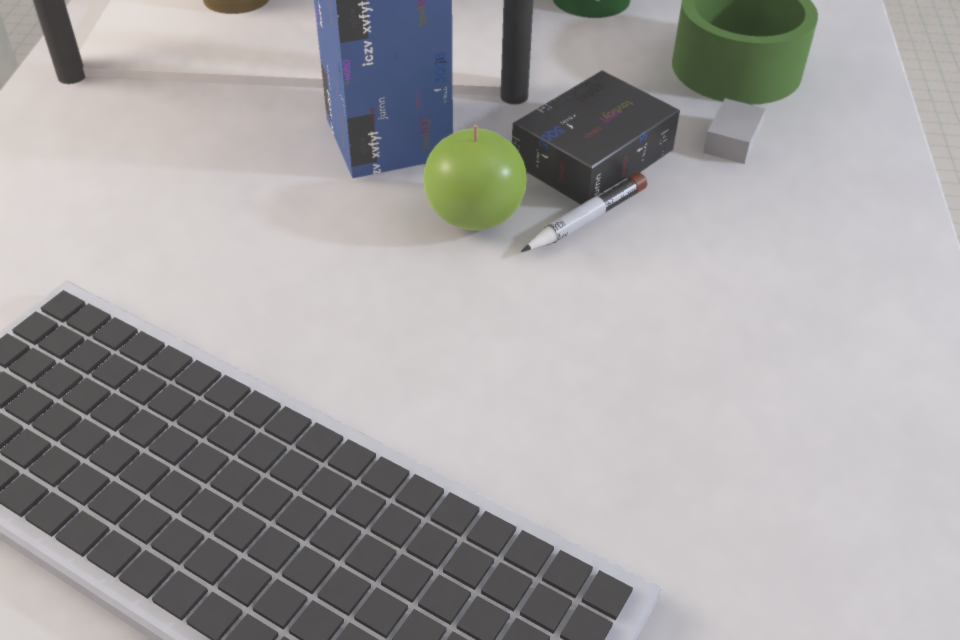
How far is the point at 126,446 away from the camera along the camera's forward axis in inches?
19.28

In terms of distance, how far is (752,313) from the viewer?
22.89 inches

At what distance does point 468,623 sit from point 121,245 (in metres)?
0.324

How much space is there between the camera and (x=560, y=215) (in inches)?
25.14

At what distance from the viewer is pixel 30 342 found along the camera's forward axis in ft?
1.768

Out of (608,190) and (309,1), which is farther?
(309,1)

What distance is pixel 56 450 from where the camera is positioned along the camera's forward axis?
488 millimetres

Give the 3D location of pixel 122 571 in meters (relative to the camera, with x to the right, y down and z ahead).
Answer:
(-0.153, 0.108, 0.447)

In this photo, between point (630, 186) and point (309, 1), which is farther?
point (309, 1)

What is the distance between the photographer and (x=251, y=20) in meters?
0.781

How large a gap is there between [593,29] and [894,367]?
1.205 ft

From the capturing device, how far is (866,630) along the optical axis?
44.8cm

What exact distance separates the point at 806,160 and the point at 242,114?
14.82 inches

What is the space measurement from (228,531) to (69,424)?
104mm

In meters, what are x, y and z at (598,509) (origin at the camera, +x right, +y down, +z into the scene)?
(0.055, 0.089, 0.489)

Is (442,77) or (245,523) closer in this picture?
(245,523)

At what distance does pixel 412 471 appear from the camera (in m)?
0.486
